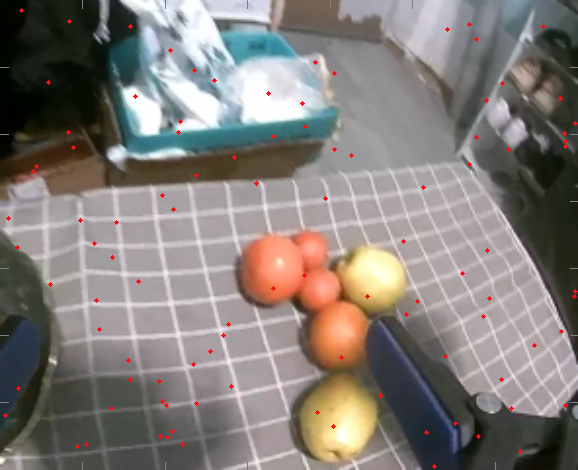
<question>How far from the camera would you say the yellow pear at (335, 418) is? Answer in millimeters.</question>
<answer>~287 millimetres</answer>
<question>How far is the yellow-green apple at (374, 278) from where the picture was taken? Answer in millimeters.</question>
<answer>~387 millimetres</answer>
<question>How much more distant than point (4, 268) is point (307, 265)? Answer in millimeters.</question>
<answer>~110 millimetres</answer>
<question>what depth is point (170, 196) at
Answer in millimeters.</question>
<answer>~407 millimetres</answer>
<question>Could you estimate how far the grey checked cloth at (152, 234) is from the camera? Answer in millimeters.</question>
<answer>~387 millimetres</answer>
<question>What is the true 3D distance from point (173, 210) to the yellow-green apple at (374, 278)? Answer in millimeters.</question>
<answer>~219 millimetres</answer>
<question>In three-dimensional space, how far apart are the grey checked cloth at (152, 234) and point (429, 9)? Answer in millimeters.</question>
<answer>~1799 millimetres</answer>
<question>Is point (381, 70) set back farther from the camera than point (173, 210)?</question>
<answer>yep</answer>
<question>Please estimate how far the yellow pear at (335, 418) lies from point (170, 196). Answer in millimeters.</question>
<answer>~276 millimetres</answer>
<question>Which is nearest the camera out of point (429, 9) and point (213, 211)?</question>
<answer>point (213, 211)</answer>
